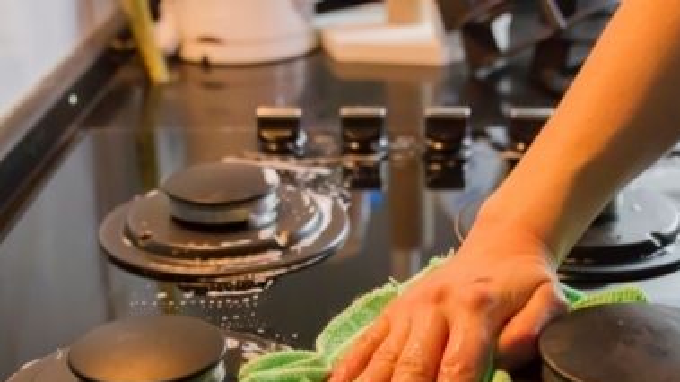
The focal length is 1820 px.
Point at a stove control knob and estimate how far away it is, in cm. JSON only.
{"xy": [447, 131], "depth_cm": 123.3}
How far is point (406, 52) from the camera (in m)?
1.454
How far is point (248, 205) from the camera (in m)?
1.071
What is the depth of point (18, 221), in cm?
111.9
